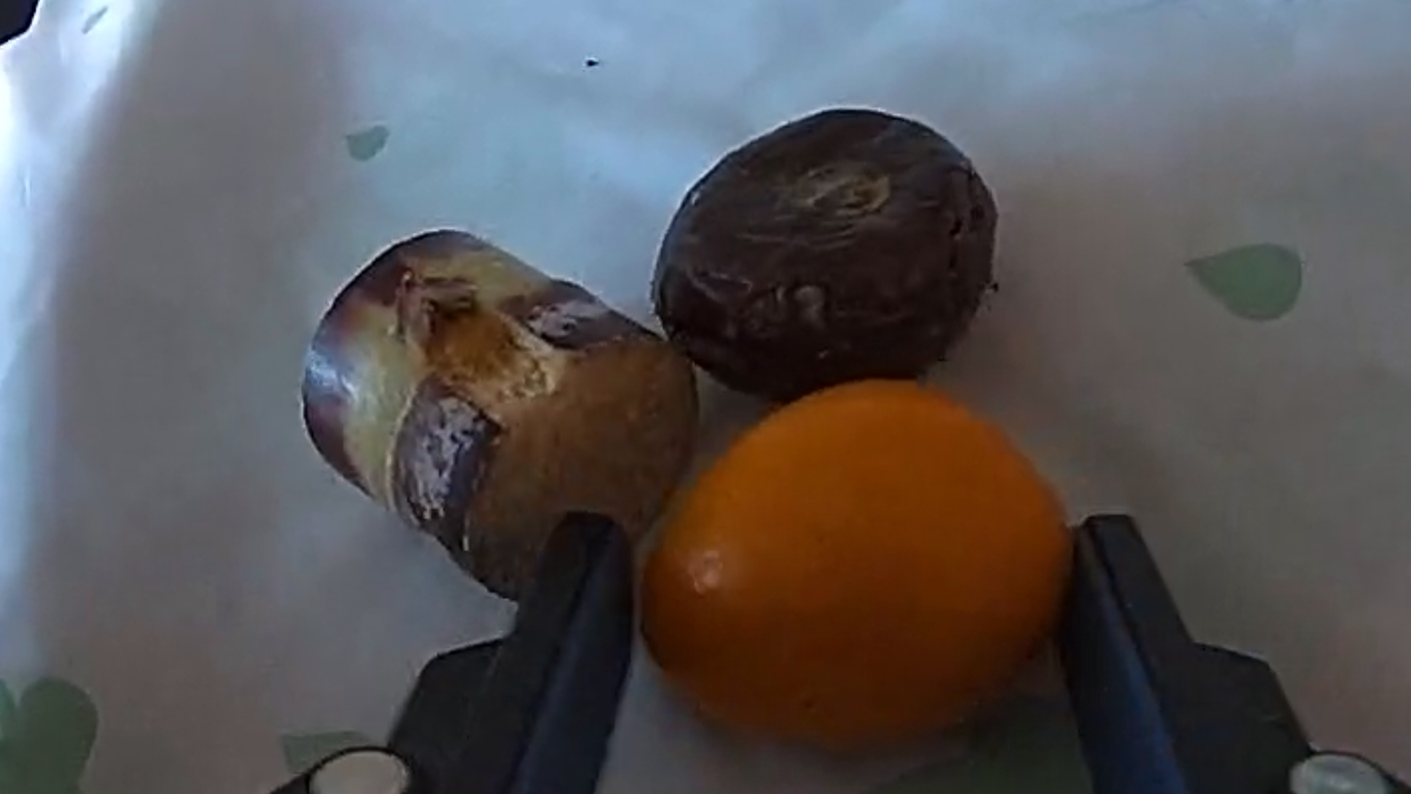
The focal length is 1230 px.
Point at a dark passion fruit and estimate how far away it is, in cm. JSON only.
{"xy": [825, 278], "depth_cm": 12.8}
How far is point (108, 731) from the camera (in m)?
0.12
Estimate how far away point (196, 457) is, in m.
0.15
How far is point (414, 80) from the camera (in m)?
0.19
